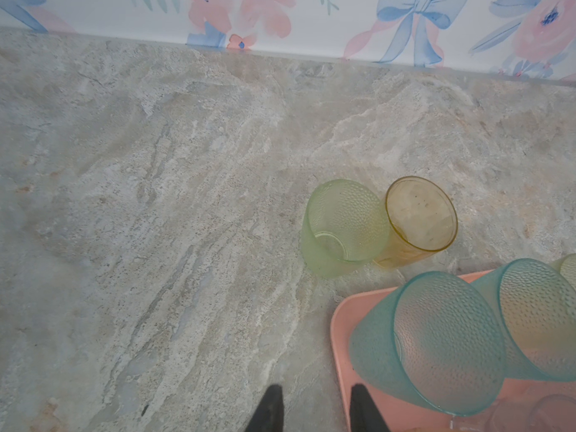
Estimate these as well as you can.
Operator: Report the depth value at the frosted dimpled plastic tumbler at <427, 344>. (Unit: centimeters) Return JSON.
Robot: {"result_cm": 17.1}
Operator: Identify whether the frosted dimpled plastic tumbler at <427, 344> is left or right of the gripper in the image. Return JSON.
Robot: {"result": "right"}
